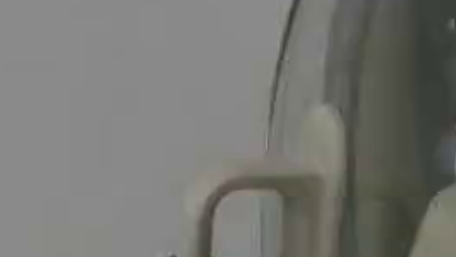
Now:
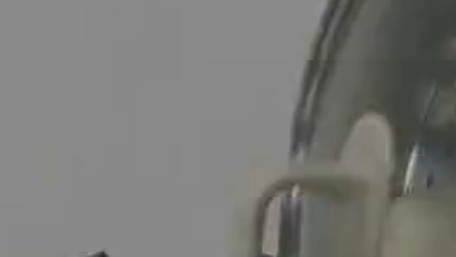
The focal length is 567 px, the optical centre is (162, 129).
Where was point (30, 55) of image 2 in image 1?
out of view
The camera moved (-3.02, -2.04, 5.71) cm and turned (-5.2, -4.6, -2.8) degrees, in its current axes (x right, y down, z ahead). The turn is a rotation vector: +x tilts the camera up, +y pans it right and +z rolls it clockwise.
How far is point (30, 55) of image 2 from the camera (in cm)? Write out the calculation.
In image 1: out of view, so can't triangulate
Depth ≈ 54.9 cm
